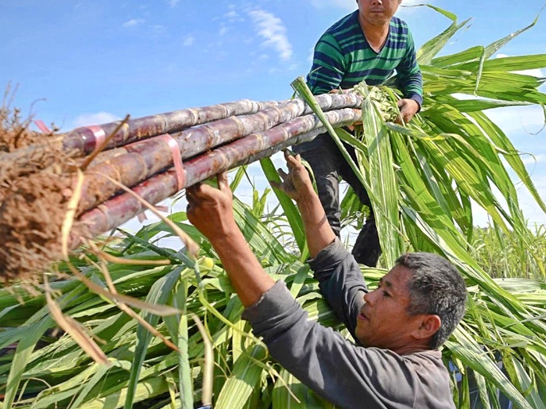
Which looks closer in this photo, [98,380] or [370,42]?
[98,380]

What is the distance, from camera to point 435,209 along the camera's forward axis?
97.1 inches

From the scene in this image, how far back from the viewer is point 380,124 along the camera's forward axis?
233cm

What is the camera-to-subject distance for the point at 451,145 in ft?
9.02

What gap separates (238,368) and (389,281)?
0.55m

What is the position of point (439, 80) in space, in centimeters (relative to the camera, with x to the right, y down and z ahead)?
(86, -64, 305)

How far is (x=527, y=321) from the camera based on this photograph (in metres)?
2.18

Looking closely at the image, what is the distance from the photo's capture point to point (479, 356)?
1951 mm

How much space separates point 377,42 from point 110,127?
189cm

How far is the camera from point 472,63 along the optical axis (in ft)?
9.89

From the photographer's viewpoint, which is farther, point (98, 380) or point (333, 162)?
point (333, 162)

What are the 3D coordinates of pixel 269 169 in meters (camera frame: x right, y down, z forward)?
(-0.01, -0.13, 2.18)

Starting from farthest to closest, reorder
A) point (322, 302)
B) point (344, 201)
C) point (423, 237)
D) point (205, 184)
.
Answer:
1. point (344, 201)
2. point (423, 237)
3. point (322, 302)
4. point (205, 184)

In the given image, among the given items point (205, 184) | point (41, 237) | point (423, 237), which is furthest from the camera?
point (423, 237)

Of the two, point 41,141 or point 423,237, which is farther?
point 423,237

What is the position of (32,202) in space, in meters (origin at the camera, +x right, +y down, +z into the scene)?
(-0.36, 0.00, 0.91)

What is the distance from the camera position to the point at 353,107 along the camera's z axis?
236cm

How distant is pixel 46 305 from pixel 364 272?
3.85 ft

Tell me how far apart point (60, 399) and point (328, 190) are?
1467 mm

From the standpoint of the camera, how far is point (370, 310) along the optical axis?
1816 millimetres

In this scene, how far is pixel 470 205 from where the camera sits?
2.72 meters

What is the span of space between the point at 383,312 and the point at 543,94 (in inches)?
64.9

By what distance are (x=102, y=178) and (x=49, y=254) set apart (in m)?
0.18
